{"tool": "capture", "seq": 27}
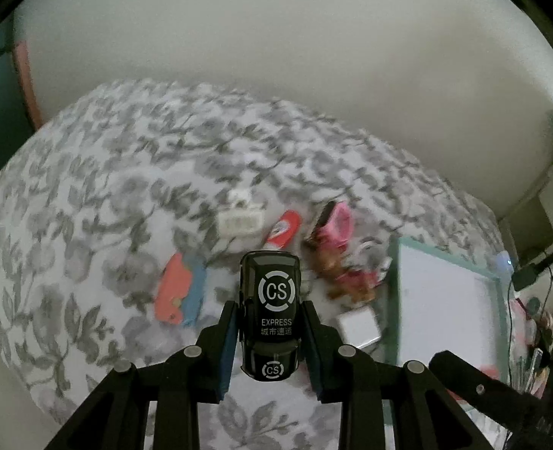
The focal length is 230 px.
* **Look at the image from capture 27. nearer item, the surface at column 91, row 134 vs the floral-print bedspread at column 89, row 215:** the floral-print bedspread at column 89, row 215
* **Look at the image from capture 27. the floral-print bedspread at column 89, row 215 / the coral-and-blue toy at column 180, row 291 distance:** 188 mm
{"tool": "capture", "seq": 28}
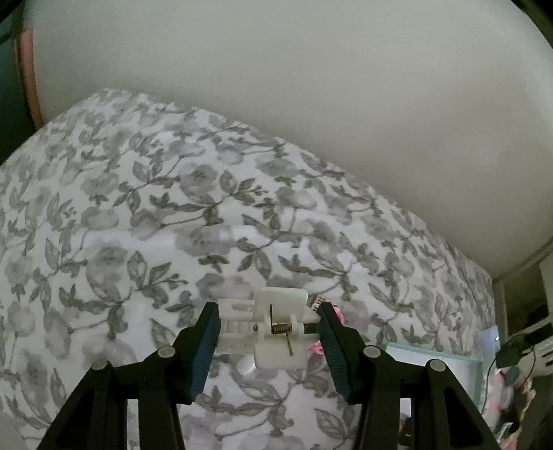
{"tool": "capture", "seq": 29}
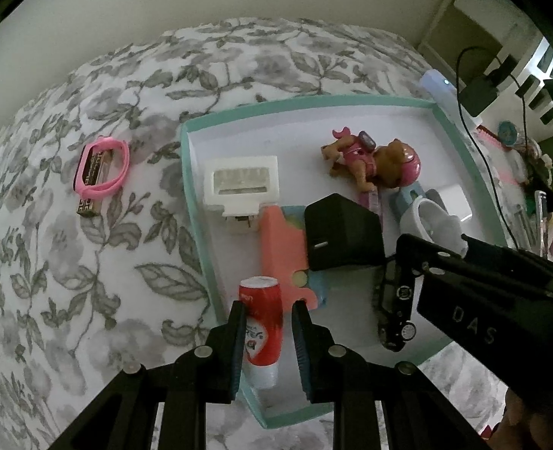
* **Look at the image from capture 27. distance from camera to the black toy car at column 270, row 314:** 105 mm
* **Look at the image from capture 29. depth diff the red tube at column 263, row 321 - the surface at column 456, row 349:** -38 mm
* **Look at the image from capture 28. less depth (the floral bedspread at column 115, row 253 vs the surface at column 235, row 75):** the floral bedspread at column 115, row 253
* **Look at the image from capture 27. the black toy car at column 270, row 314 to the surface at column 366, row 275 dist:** 155 mm
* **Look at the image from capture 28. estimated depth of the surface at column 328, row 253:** 330 mm
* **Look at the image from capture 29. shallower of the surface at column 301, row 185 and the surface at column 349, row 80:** the surface at column 301, row 185
